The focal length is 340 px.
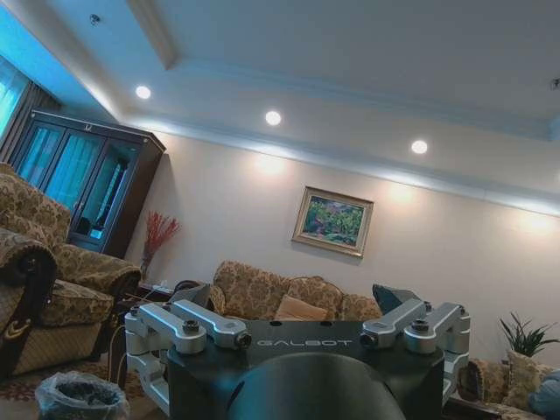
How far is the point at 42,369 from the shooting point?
73.89 inches

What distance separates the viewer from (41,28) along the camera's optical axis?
2993mm

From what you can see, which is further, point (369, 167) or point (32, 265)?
point (369, 167)

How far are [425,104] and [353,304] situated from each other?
196.4 centimetres

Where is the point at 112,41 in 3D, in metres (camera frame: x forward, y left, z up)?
(3.146, 1.520, 1.590)

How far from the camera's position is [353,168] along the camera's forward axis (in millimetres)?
4010

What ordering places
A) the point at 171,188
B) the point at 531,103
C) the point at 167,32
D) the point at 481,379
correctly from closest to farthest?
the point at 481,379
the point at 531,103
the point at 167,32
the point at 171,188

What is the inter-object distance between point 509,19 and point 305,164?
234.3 centimetres

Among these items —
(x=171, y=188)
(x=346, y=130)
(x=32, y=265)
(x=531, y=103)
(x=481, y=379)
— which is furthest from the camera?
(x=171, y=188)

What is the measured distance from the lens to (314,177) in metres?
4.014

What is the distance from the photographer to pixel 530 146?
3.043 m

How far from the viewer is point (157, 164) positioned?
13.682 feet

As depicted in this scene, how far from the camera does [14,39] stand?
124.52 inches

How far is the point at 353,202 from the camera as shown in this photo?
12.719 ft

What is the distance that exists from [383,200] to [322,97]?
143.1 cm

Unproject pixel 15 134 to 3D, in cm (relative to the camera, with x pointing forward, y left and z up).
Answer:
(393.2, 302.8, 91.2)

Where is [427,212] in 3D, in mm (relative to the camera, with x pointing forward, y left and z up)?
(3810, -1685, 7)

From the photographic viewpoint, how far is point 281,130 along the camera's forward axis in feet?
13.051

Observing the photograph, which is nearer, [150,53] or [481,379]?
[481,379]

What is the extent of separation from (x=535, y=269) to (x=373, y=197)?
71.87 inches

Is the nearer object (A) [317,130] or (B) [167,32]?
(B) [167,32]

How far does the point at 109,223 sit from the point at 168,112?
1579mm

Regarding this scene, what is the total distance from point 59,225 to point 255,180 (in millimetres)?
2119
